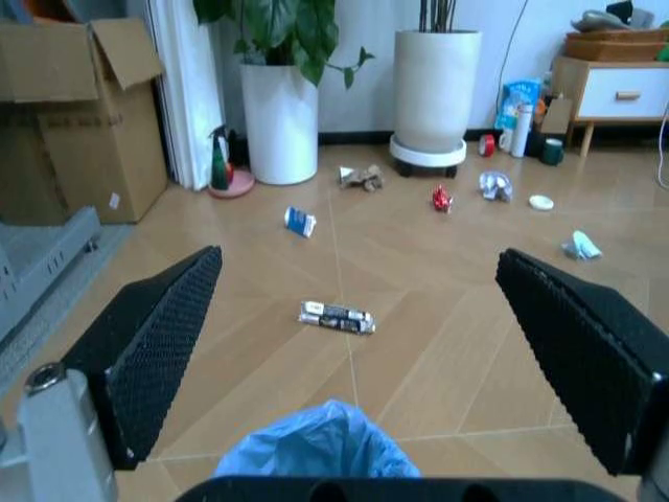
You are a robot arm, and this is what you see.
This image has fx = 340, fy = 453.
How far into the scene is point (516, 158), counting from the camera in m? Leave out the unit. 1.89
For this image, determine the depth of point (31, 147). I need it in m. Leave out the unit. 1.22
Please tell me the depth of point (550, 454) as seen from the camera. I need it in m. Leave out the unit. 0.66
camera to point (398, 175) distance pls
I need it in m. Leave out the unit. 1.73
